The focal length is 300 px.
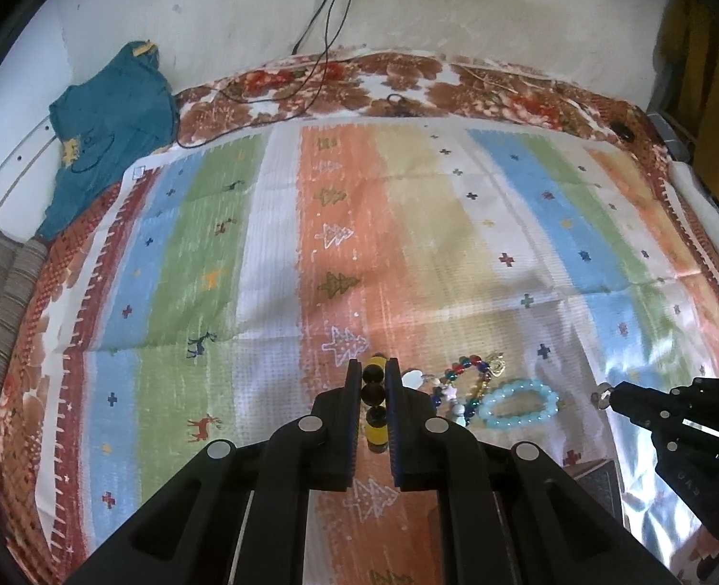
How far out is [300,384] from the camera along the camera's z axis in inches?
9.55

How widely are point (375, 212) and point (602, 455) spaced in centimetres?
37.8

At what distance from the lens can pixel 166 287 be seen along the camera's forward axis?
298 mm

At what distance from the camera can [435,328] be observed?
26.9cm

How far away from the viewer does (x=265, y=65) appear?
0.604 metres

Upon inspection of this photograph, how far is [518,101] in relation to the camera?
559 millimetres

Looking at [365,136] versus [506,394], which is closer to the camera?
[506,394]

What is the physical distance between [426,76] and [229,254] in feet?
2.102

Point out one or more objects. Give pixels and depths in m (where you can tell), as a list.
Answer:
- striped cloth (272, 269): 0.307 m
- teal garment (109, 125)
- black cable (326, 48)

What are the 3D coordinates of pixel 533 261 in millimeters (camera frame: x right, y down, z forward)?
(207, -38, 306)

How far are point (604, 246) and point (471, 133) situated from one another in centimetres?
32.4

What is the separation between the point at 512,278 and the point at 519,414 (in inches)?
5.81

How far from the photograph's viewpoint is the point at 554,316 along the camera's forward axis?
26.6 cm

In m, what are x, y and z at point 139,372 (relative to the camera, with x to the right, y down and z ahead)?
(-0.237, 0.083, 0.241)

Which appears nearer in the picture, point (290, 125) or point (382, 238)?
point (382, 238)

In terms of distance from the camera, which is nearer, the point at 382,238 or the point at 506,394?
the point at 506,394

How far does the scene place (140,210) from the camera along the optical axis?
1.280ft

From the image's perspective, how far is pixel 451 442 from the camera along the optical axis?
2.61 inches
